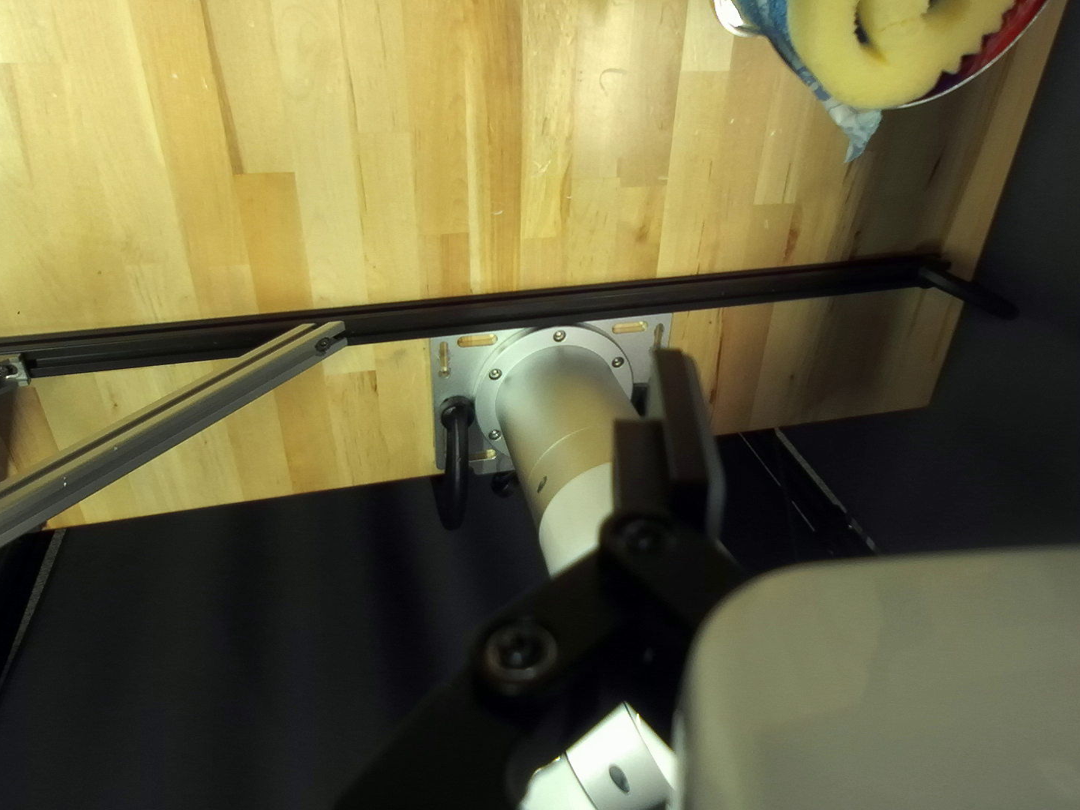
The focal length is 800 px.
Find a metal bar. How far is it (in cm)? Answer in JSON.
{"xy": [67, 352], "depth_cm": 49.4}
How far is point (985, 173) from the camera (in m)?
0.633
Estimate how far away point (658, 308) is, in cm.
59.7
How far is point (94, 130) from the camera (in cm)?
44.3
